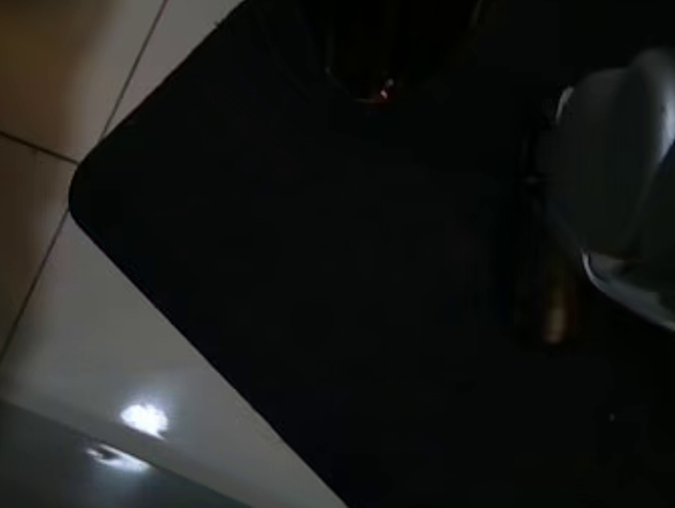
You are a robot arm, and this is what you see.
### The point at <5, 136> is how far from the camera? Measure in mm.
703

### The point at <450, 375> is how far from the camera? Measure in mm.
637

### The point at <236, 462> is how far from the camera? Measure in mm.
664

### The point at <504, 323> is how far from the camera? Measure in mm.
639

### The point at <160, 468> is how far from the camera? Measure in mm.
658

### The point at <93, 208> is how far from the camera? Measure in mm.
663

